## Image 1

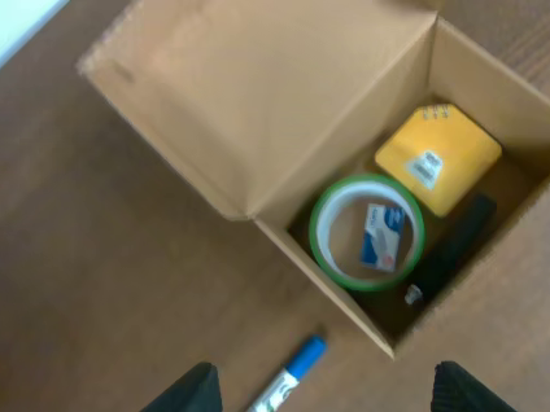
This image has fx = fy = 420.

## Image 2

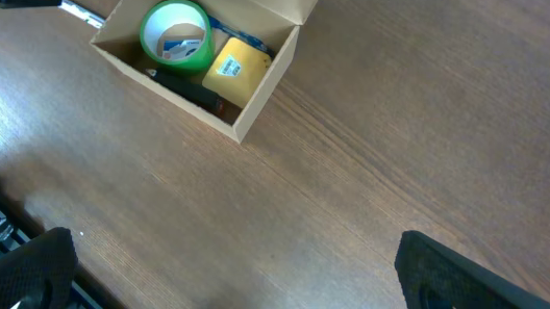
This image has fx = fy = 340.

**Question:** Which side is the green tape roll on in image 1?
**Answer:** right

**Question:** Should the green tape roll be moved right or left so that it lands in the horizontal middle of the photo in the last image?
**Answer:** right

